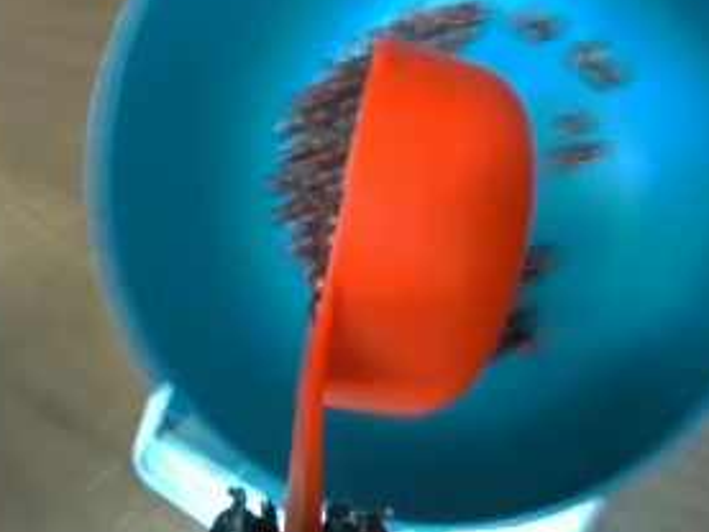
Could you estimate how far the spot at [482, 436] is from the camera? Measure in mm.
220 mm.

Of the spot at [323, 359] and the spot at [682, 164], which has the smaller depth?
The spot at [323, 359].

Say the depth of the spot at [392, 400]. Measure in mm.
123 mm.

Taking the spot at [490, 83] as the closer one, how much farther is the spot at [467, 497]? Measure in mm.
62 mm.

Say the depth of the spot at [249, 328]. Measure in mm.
242 mm.

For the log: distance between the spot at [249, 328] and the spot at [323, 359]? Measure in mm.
139 mm.

